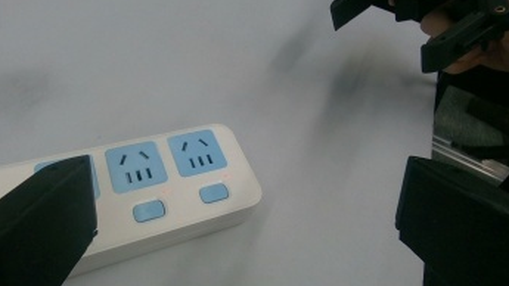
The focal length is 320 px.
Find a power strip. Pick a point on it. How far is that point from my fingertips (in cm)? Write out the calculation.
Where the fingertips would meet: pixel (242, 167), depth: about 11.4 cm
Power strip: pixel (177, 187), depth: about 20.2 cm
Forward = object depth - fingertip depth = 20.2 - 11.4 = 8.8 cm
Right of the fingertips: about -3.3 cm
Down from the fingertips: about 1.9 cm
Distance = sqrt(forward^2 + right^2 + down^2) = sqrt(8.8^2 + (-3.3)^2 + 1.9^2) = 9.6 cm
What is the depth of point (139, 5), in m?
0.367
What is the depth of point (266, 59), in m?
0.342
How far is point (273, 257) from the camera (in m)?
0.214
